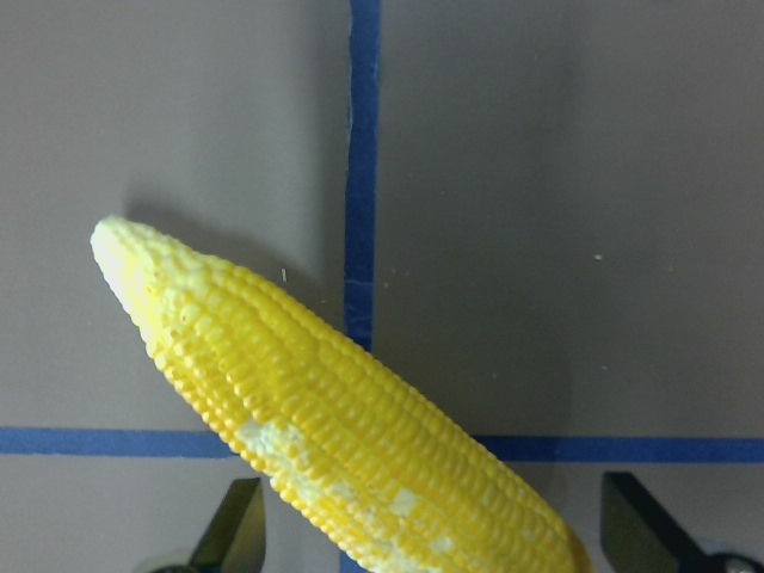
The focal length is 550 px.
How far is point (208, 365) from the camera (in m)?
0.15
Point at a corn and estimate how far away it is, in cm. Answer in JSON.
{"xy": [353, 448], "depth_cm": 15.5}
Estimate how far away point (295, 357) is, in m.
0.15
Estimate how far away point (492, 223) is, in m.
0.19
